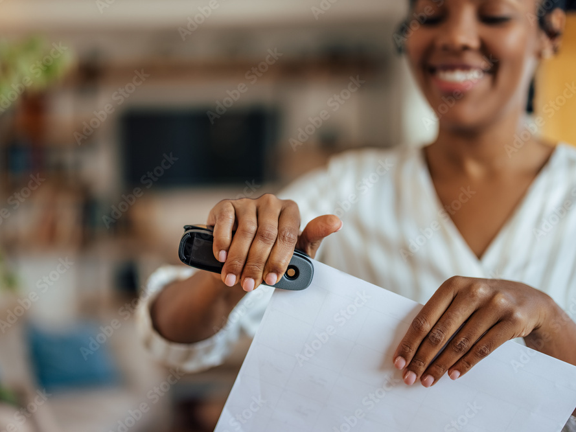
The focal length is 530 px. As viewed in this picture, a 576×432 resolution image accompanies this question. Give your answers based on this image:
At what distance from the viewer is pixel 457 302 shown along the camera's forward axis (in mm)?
576

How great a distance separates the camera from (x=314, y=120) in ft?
14.0

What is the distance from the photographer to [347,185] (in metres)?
1.02

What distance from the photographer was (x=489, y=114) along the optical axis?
0.91 meters

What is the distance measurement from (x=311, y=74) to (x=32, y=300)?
267cm

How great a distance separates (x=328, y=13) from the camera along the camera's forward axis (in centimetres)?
396

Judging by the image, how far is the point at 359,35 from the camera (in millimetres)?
4155

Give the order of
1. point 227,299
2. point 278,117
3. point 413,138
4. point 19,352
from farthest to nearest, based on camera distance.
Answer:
1. point 278,117
2. point 413,138
3. point 19,352
4. point 227,299

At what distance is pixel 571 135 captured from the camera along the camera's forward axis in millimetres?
2119

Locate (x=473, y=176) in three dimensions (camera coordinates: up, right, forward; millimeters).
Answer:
(73, 342, 980)

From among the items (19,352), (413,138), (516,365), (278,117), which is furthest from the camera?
(278,117)

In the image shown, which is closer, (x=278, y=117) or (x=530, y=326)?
(x=530, y=326)

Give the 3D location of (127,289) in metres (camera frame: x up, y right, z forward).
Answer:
(-0.59, -1.29, 4.24)

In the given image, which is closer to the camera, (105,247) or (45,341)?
(45,341)

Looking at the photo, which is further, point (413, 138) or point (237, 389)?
point (413, 138)

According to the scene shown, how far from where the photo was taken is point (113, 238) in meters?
4.19

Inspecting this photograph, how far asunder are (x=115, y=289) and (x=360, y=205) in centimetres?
369

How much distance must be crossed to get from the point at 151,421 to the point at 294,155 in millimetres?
2218

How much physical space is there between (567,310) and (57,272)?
4.21 meters

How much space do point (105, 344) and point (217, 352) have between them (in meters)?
1.75

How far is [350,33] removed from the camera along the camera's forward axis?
416 cm

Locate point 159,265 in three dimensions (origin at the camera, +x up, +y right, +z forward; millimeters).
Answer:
(-371, -959, 3938)

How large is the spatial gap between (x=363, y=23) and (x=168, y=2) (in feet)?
4.84
